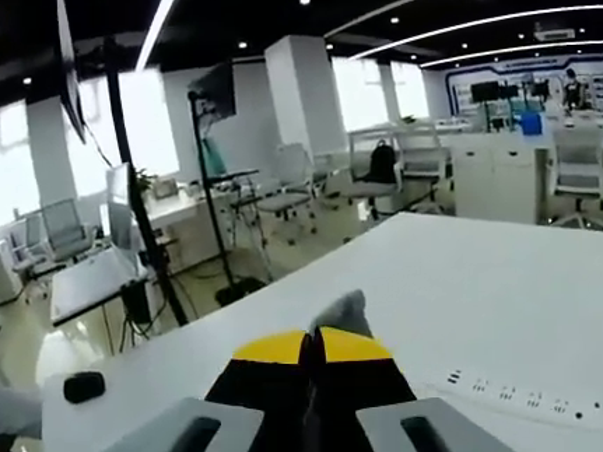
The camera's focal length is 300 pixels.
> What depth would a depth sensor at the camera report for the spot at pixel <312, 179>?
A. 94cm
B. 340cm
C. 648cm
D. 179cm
B
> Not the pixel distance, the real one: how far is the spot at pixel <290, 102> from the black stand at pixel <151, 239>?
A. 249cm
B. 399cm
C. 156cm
B
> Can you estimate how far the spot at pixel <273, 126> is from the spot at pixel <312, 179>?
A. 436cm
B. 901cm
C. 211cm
C
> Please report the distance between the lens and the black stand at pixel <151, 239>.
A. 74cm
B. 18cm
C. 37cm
A
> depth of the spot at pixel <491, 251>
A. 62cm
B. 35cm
A
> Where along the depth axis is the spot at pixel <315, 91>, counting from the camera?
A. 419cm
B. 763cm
A
